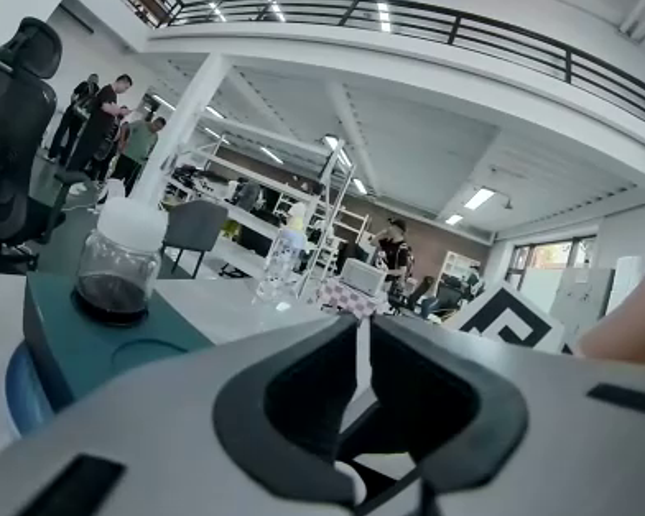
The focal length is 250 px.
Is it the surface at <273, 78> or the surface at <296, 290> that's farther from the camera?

surface at <273, 78>

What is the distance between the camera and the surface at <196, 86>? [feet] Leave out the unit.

8.3

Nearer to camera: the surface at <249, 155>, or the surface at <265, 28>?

surface at <265, 28>

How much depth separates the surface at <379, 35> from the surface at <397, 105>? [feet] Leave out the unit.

3.1

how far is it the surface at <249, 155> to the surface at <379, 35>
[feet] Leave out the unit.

16.7

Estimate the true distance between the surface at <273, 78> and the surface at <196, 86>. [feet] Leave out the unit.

4.3

